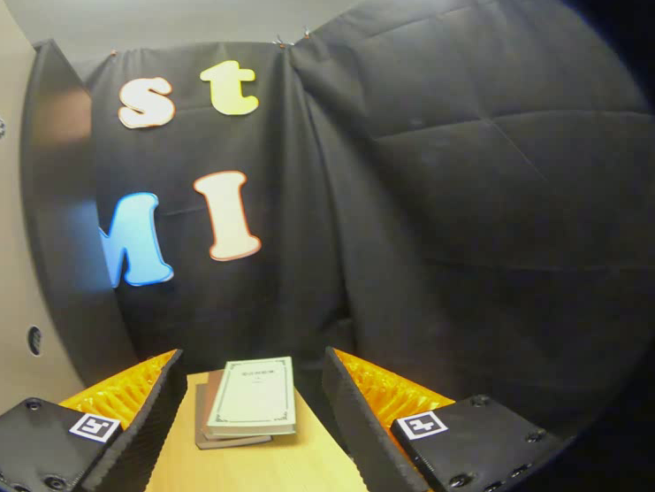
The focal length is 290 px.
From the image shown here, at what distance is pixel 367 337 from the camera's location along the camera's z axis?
0.824 meters

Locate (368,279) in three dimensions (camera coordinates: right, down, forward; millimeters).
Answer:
(122, 109, 822)

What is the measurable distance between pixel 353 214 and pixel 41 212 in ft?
2.494

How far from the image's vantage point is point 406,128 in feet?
2.293

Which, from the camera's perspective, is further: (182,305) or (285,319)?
(285,319)

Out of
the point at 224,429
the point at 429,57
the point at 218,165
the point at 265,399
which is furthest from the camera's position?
the point at 218,165

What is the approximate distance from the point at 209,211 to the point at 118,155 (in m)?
0.355

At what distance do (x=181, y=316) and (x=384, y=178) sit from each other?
2.469 ft

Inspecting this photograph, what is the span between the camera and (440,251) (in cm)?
67.1

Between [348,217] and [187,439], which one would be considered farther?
[348,217]

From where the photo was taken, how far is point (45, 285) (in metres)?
0.218

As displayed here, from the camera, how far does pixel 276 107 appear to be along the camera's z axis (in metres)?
0.922

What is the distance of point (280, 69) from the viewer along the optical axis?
927mm

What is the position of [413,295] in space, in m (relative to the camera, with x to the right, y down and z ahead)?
(0.235, 0.148, 0.725)

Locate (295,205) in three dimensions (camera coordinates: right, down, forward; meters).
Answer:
(-0.103, -0.151, 0.926)

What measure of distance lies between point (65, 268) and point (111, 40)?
1039 millimetres

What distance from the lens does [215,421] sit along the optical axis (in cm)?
39.5

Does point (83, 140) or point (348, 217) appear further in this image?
point (348, 217)

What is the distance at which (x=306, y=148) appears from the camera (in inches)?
36.62

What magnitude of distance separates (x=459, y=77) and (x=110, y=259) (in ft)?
3.593

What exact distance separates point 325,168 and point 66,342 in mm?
871

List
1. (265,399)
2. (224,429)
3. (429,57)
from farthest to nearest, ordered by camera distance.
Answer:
(429,57) → (265,399) → (224,429)

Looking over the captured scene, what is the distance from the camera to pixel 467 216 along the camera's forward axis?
612mm
